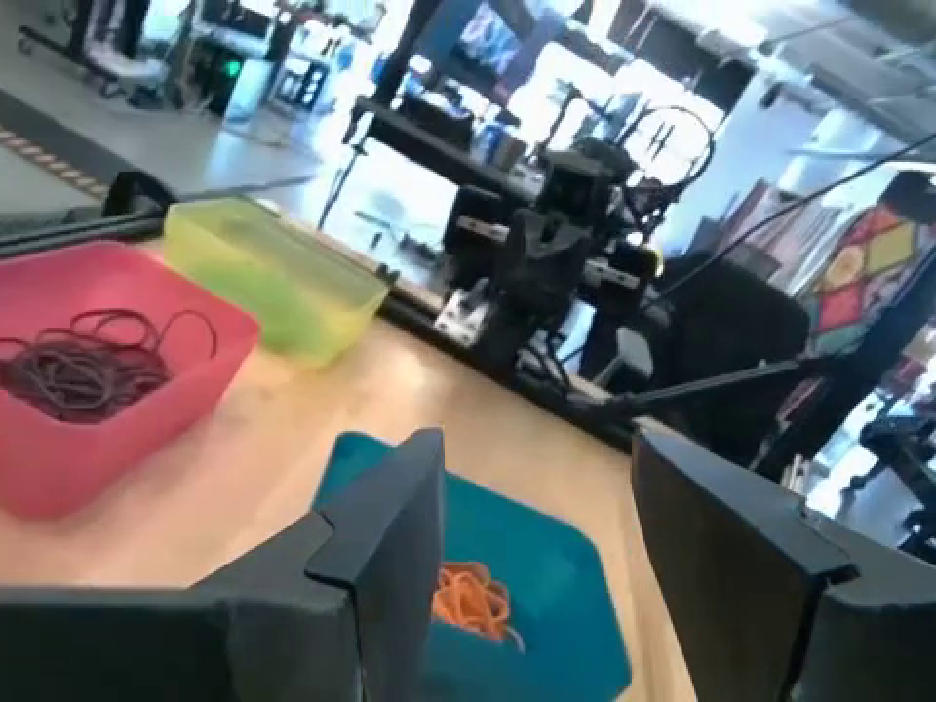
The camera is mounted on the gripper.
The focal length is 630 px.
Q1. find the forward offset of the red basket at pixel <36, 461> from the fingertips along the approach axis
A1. ~15.5 centimetres

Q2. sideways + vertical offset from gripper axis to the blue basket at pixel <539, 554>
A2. 2.8 centimetres to the right, 21.5 centimetres down

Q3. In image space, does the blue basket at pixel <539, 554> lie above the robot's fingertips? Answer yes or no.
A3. no

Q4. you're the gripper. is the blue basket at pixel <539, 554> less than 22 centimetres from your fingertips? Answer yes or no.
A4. no

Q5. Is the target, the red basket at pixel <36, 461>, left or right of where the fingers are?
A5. left

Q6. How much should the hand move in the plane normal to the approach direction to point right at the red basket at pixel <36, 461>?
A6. 21.4 centimetres to the left, 8.6 centimetres down

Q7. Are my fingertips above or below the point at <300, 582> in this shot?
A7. above

